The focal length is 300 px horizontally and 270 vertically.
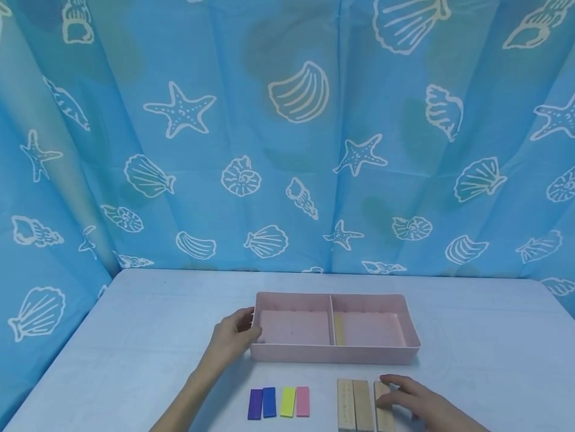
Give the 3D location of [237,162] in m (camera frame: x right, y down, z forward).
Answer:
(-0.090, -0.107, 0.537)

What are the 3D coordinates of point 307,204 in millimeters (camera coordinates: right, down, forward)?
(40, -24, 572)

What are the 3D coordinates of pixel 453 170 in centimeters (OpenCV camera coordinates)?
(28.8, -8.7, 50.7)

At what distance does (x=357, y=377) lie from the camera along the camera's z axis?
497 mm

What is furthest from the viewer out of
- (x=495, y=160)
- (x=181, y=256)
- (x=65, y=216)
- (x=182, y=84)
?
(x=181, y=256)

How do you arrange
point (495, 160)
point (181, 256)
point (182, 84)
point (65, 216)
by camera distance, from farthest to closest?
point (181, 256)
point (65, 216)
point (495, 160)
point (182, 84)

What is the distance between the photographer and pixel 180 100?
0.458 meters

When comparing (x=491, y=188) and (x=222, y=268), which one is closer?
(x=491, y=188)

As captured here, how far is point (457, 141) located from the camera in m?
0.466

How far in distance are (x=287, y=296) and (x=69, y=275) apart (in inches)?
16.27

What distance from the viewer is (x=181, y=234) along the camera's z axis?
2.114 feet

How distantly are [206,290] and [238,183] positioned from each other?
29.5cm

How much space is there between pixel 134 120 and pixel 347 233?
454 millimetres

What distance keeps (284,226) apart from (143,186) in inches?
11.19

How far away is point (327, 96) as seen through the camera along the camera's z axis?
440mm

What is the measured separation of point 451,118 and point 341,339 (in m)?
0.454

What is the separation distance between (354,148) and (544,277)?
605mm

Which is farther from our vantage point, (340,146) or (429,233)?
(429,233)

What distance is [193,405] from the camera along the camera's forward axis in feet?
1.295

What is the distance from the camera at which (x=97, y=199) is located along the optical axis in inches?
24.46

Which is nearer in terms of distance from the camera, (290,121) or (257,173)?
(290,121)

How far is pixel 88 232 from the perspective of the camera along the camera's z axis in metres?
0.665

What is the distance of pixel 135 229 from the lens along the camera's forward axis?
2.116 ft
